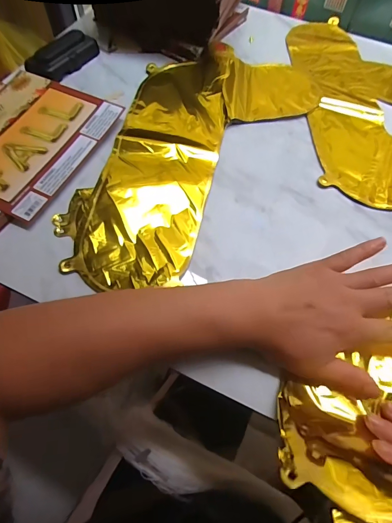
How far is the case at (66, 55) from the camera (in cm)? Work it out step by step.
Endpoints: (34, 74), (93, 38)
Physical span ≈ 9.8 cm
Span in the image = sqrt((93 - 34)^2 + (74 - 38)^2) = 69 px
Focal length ≈ 330 px
Depth = focal length * physical span / span in the image = 330 * 9.8 / 69 = 46.9 cm
